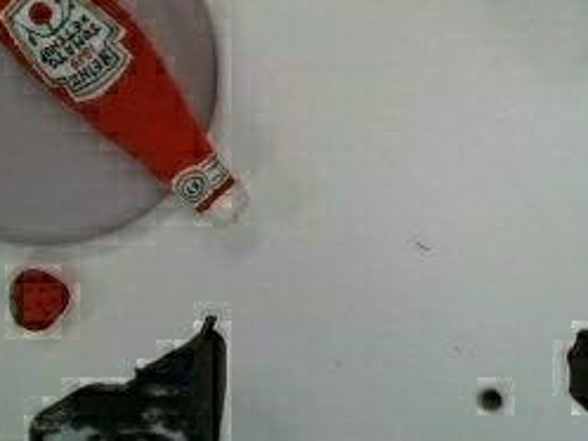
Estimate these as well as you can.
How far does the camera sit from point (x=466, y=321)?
It's about 19.5 inches away.

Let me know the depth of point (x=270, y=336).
Somewhere near 19.4 inches.

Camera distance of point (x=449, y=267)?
The camera is 19.7 inches from point (x=449, y=267).

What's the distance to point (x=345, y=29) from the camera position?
That's 20.0 inches.

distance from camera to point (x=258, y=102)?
The depth is 20.0 inches.

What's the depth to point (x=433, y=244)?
Point (x=433, y=244) sits about 19.8 inches away.

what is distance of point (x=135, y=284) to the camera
Close to 19.2 inches.

